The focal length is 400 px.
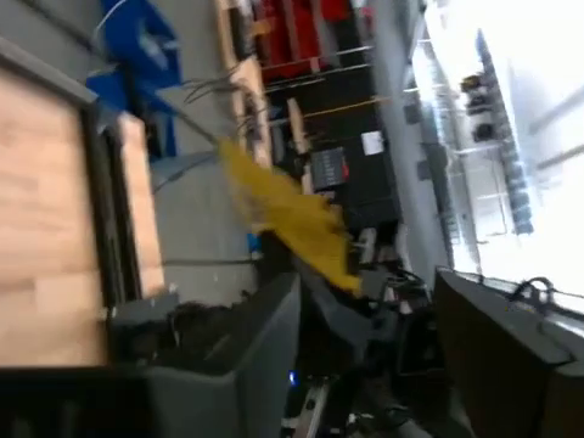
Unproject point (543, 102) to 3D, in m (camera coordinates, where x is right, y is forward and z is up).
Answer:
(2.228, 3.265, 1.034)

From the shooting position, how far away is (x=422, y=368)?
0.703 feet

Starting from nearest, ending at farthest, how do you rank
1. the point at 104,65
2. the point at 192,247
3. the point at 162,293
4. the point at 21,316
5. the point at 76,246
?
the point at 21,316 < the point at 76,246 < the point at 162,293 < the point at 104,65 < the point at 192,247

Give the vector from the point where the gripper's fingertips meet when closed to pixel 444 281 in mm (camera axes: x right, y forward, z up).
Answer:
(16, -13, 4)

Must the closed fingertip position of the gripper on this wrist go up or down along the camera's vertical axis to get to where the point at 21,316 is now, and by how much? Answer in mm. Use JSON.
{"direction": "down", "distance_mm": 89}

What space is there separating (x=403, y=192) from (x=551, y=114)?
79.18 inches

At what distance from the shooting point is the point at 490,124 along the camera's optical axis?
4.35 m

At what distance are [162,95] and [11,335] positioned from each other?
9.069ft

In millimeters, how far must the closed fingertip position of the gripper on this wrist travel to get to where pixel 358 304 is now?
126

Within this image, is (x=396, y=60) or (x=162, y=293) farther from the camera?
(x=396, y=60)

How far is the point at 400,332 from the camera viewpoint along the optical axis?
23.1 cm

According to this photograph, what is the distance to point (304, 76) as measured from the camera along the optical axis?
15.987 ft

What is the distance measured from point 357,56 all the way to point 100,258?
486.2 cm

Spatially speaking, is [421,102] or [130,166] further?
[421,102]

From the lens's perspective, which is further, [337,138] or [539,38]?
[337,138]

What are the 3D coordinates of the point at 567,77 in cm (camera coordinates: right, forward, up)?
(219.4, 290.8, 113.3)

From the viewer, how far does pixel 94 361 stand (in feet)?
1.85

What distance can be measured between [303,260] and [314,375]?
6.5 centimetres

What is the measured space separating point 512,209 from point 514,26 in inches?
70.23

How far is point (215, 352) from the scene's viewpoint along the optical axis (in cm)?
6.5

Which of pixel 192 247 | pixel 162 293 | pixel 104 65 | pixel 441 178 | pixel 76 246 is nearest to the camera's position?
pixel 76 246

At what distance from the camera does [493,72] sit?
373.6cm

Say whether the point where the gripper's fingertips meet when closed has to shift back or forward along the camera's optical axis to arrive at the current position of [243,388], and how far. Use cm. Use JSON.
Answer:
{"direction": "back", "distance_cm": 4.8}

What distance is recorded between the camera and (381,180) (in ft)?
16.11

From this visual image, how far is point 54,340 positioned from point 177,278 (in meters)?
2.37

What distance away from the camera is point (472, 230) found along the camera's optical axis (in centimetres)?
441.5

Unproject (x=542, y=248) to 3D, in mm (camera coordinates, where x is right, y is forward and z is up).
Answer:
(2304, 3390, -274)
